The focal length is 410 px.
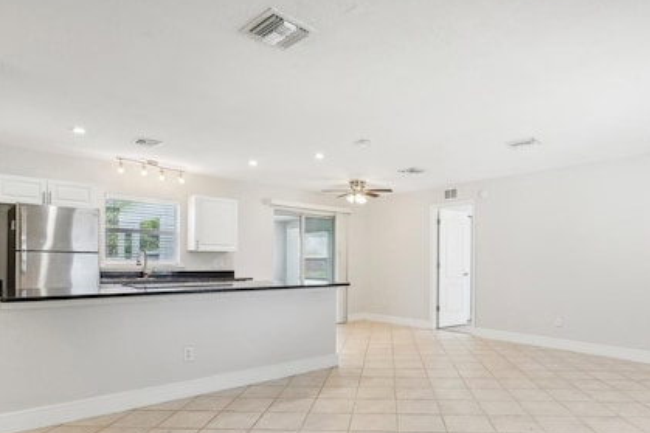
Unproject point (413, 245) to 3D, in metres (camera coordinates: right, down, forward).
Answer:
(1.68, 0.57, 7.43)

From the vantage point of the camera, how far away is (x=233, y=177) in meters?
6.88

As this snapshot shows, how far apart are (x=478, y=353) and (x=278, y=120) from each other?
3792 millimetres

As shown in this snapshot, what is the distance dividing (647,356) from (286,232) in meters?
5.80

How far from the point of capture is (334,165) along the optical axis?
226 inches

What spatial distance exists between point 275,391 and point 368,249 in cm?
490

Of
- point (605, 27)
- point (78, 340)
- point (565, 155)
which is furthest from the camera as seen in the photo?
point (565, 155)

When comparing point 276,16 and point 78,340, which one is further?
point 78,340

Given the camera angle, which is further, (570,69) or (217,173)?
(217,173)

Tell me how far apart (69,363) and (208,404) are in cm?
106

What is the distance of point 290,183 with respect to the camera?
23.8 ft

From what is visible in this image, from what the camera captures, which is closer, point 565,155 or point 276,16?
point 276,16

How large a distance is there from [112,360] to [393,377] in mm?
2528

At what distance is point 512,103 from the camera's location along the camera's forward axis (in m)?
3.37

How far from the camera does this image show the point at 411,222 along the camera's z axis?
7525 millimetres

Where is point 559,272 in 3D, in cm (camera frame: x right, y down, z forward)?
(331, 79, 535)

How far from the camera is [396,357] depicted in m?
4.90

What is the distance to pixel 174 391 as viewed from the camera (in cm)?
358

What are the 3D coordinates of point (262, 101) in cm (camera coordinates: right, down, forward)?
(-49, -94, 365)

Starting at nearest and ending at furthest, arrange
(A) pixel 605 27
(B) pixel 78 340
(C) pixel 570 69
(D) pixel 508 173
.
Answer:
(A) pixel 605 27
(C) pixel 570 69
(B) pixel 78 340
(D) pixel 508 173

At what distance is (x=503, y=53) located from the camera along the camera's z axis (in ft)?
8.59

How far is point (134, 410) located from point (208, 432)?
87 centimetres

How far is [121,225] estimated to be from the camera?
19.8 ft
